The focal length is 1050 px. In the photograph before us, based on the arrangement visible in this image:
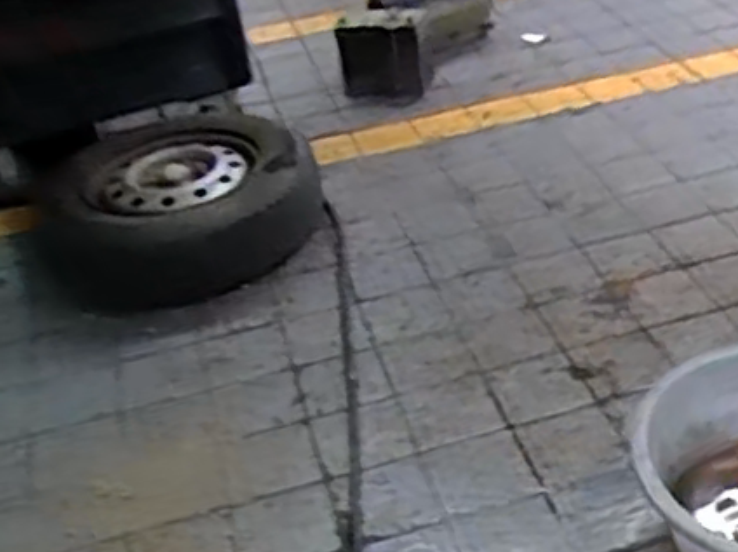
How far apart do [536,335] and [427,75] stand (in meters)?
1.15

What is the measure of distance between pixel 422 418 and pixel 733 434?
513mm

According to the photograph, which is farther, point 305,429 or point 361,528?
point 305,429

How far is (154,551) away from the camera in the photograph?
1581 mm

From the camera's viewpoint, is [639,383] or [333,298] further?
[333,298]

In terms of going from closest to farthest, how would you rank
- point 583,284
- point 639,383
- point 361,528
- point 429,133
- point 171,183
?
point 361,528, point 639,383, point 583,284, point 171,183, point 429,133

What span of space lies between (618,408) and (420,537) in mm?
406

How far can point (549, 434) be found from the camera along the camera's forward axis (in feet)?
5.51

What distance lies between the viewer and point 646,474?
133.3 cm

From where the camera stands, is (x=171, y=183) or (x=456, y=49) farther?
(x=456, y=49)

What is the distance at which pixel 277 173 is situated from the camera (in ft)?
7.29

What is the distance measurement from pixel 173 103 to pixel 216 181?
47.9cm

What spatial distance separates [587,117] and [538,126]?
12.5cm

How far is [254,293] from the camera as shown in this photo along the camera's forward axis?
2155 millimetres

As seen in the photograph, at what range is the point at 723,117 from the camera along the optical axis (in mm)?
2457

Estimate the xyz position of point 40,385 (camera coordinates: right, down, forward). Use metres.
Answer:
(-0.584, 0.197, 1.932)

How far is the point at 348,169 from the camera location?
2.47 metres

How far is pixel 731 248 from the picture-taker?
2.04 meters

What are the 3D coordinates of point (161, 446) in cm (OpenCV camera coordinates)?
(-34.7, 28.7, 179.3)

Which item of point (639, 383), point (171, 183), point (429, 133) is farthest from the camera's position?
point (429, 133)

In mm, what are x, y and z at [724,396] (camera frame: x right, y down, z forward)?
(511, 173, 1468)

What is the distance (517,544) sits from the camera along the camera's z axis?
1495 millimetres

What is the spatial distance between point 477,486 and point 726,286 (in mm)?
671
